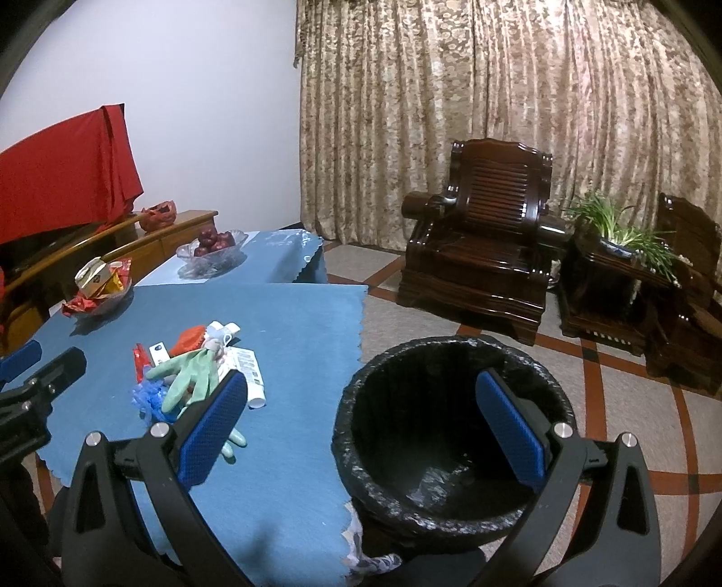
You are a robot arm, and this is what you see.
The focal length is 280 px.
Input: Depth to the point at (251, 342), please. [centimeters] Format: JSON
Output: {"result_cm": 51.5}
Input: whats closer to the camera the point at (229, 159) or the point at (539, 171)
Format: JSON
Output: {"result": "point at (539, 171)"}
Input: Find the black-lined trash bin. Give the pixel, then the depth in centimeters. Format: JSON
Output: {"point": [451, 434], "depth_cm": 49.2}
Input: Seen from the camera, which is farther off, the dark armchair at (483, 253) or the point at (205, 165)? Format: JSON
Output: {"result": "point at (205, 165)"}
Input: Looking at this photo, what's the depth of the gloves at (190, 375) (centimeters)? Format: JSON
Output: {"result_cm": 34.2}
